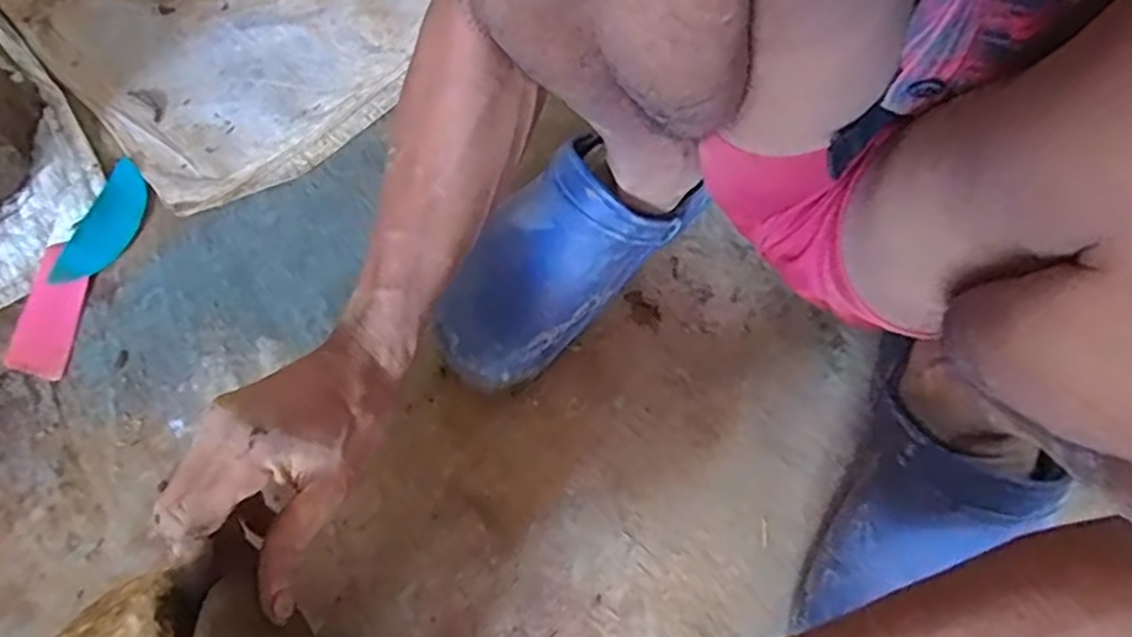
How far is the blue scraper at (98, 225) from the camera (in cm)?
56.4
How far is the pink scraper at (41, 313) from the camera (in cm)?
53.2
